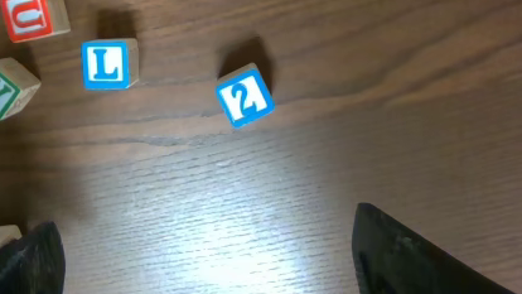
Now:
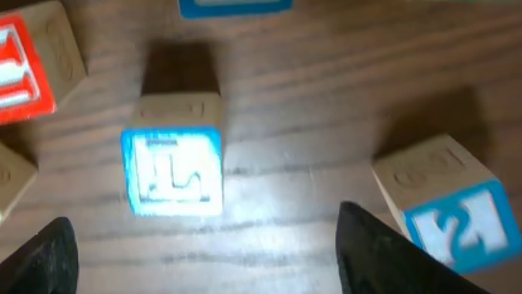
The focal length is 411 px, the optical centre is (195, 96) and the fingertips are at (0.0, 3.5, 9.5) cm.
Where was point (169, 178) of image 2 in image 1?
[103, 70]
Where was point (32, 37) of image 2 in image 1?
out of view
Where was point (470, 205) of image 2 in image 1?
[246, 84]
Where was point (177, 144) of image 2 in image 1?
[107, 51]
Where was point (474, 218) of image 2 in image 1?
[249, 92]
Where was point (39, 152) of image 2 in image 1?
[43, 72]
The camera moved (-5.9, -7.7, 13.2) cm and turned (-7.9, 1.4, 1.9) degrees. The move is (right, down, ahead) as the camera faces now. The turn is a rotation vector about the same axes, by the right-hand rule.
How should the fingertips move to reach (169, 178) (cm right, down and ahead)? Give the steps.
In image 1: (103, 70)
Lens distortion: small
Corrected for the turn = (103, 70) rotated by (7.9, -1.4, -1.9) degrees = (89, 15)
Disparity in y = 15 - 178 = -163 px
Pixels from centre = 15 - 96 = -81 px
Depth = (focal length * move down - pixels from centre * move ahead) / disparity = (411 * (-7.7) - (-81) * 13.2) / (-163) = (-3164.7 - (-1069.2)) / (-163) = -2095.5 / (-163) = 12.9 cm
Right of the camera = (x - centre x) * depth / focal length = (169 - 195) * 12.9 / 411 = -0.8 cm
Down from the camera = (y - centre y) * depth / focal length = (178 - 96) * 12.9 / 411 = 2.6 cm
From the fingertips = (right, down, depth) - fingertips = (-0.8, 2.6, 12.9) - (0.0, 3.5, 9.5) = (-0.8, -0.9, 3.4) cm
Between the fingers? no
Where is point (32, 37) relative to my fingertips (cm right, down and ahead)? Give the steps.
In image 1: out of view, so can't triangulate
Estimated depth ≈ 11.6 cm
Right of the camera = (x - centre x) * depth / focal length = (32 - 195) * 11.6 / 411 = -4.6 cm
Down from the camera = (y - centre y) * depth / focal length = (37 - 96) * 11.6 / 411 = -1.7 cm
From the fingertips = (right, down, depth) - fingertips = (-4.6, -1.7, 11.6) - (0.0, 3.5, 9.5) = (-4.6, -5.2, 2.1) cm
Between the fingers? no
